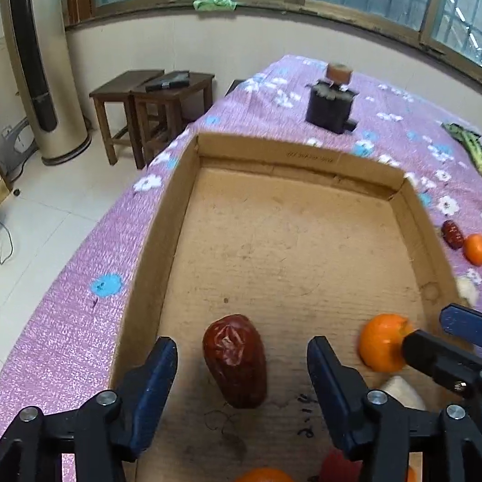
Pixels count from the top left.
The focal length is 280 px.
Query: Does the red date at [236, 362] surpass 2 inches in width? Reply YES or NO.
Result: NO
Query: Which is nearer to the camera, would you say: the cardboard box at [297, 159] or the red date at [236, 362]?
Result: the red date
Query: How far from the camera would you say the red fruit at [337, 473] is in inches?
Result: about 4.1 inches
